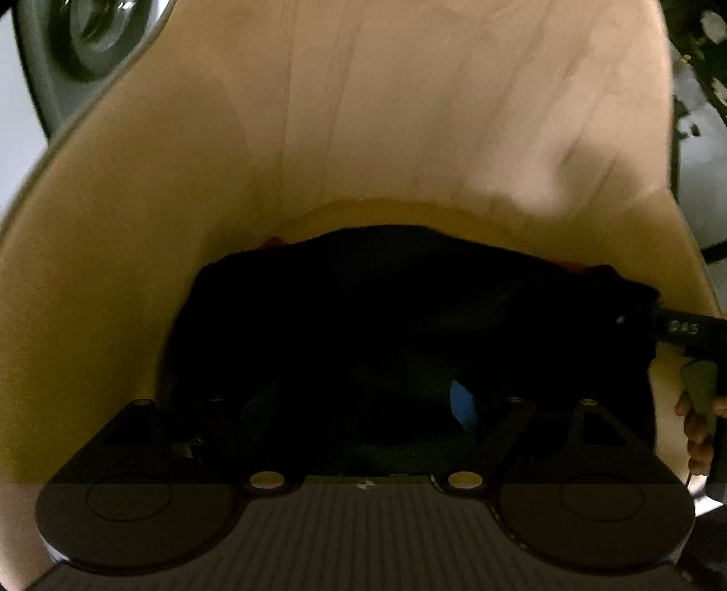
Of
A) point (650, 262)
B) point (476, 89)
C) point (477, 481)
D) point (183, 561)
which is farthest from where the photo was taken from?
point (650, 262)

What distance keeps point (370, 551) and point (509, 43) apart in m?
0.288

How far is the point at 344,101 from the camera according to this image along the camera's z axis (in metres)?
0.208

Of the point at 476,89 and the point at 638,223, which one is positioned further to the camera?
the point at 638,223

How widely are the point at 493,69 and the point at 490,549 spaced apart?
0.275m

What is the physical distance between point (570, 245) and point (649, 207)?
0.354 feet

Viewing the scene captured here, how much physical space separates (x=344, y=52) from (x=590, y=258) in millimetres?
306

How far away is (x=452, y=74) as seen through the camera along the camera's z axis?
19.9cm

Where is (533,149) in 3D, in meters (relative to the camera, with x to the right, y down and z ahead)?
(0.147, -0.135, 0.252)

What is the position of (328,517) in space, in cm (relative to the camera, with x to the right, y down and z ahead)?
(-0.7, 3.7, 5.0)

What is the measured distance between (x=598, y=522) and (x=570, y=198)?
0.330 meters

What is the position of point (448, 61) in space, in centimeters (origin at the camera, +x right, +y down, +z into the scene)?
(5.7, -16.9, 19.0)

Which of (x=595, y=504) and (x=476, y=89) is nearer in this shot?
(x=595, y=504)

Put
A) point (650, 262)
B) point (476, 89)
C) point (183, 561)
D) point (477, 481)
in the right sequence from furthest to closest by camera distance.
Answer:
point (650, 262), point (476, 89), point (477, 481), point (183, 561)

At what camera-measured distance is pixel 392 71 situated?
0.192 m

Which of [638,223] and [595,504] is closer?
[595,504]

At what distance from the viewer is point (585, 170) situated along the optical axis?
264 millimetres

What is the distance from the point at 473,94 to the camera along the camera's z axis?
0.213m

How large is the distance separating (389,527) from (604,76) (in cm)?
34.8

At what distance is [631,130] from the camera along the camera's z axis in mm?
223

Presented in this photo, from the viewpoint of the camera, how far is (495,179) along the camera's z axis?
0.914 feet

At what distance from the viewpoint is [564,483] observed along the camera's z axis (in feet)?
0.170

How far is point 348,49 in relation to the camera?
0.173 metres
